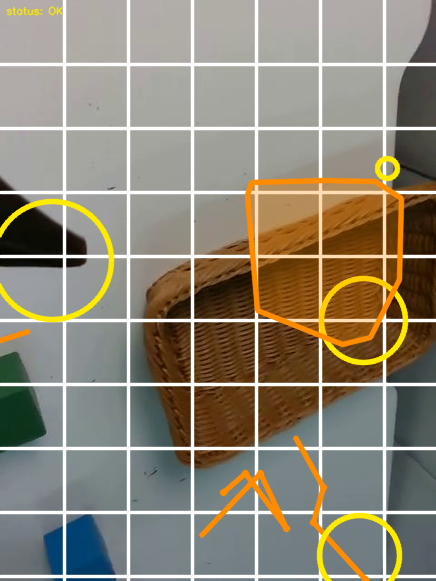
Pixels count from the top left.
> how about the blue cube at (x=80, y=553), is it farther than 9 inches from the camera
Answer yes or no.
Yes
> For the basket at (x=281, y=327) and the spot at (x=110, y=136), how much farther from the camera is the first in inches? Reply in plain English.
The depth of the basket at (x=281, y=327) exceeds that of the spot at (x=110, y=136) by 6.1 inches.
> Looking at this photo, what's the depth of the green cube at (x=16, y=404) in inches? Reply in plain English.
The picture puts the green cube at (x=16, y=404) at a depth of 16.0 inches.
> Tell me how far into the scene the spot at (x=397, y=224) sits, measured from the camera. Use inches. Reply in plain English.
Along the camera's viewing axis, the spot at (x=397, y=224) is 21.3 inches out.
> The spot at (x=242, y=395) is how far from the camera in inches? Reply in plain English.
Along the camera's viewing axis, the spot at (x=242, y=395) is 21.6 inches out.
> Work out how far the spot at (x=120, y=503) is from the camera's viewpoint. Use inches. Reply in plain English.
Relative to the camera, the spot at (x=120, y=503) sits at a depth of 22.8 inches.
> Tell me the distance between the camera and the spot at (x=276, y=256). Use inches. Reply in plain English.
The picture puts the spot at (x=276, y=256) at a depth of 16.9 inches.
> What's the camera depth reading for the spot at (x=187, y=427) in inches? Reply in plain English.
The camera's distance to the spot at (x=187, y=427) comes out to 19.1 inches.
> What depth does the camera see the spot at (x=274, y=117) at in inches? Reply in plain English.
Along the camera's viewing axis, the spot at (x=274, y=117) is 17.9 inches out.
